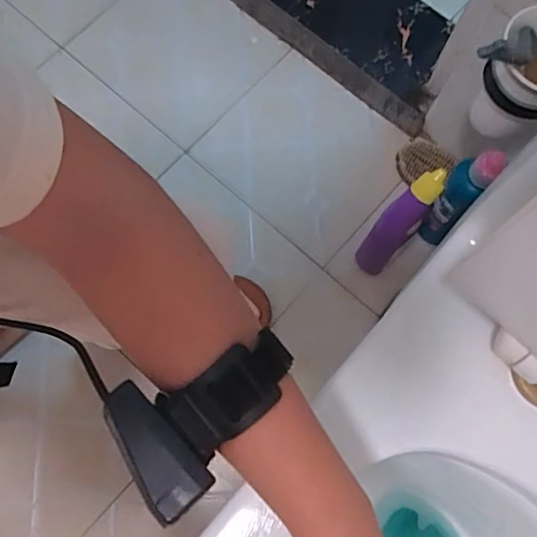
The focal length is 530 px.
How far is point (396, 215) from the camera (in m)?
0.674
